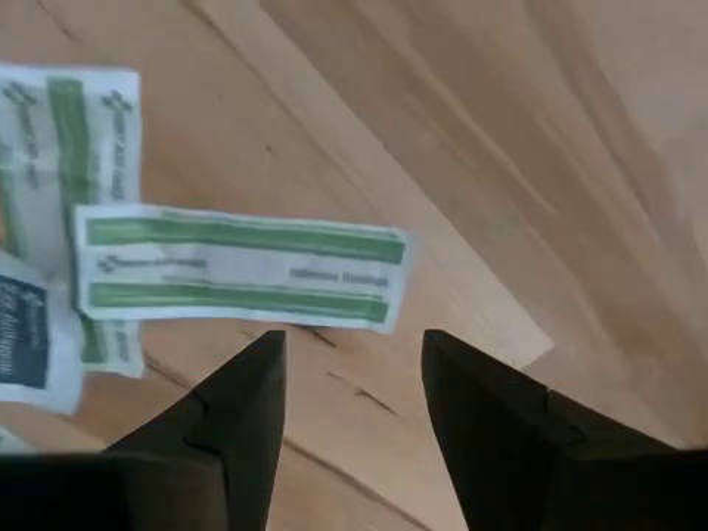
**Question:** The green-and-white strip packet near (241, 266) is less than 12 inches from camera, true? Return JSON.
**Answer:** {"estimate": true}

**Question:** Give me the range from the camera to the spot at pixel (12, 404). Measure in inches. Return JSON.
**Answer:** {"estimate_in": 5.5}

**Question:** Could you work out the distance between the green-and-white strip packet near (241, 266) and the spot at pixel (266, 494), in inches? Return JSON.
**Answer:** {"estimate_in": 2.6}

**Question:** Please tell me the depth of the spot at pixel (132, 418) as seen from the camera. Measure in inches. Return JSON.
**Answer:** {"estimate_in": 6.0}

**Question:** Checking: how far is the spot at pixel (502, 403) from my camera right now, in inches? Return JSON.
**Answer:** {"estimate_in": 2.8}

